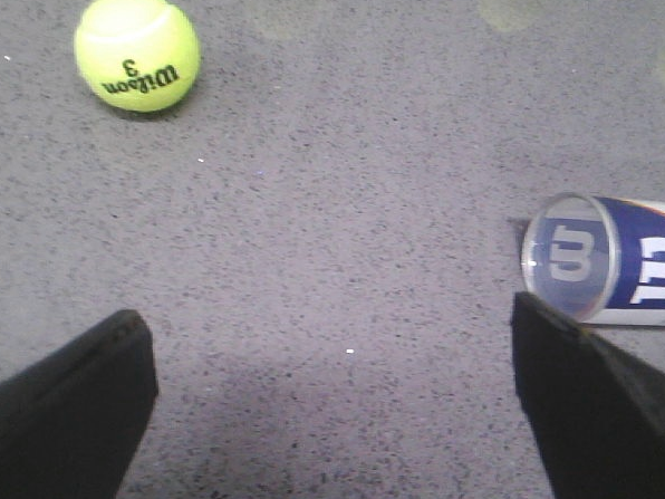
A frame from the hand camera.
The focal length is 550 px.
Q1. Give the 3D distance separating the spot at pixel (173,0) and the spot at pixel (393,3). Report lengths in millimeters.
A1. around 180 mm

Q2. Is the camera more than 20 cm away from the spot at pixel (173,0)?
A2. yes

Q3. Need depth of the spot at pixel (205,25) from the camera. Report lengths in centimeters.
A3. around 38.9 cm

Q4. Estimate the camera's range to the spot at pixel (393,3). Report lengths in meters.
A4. around 0.454 m

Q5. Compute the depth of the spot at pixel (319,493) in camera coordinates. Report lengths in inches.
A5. around 10.3 in

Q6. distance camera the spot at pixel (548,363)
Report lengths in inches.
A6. around 3.8 in

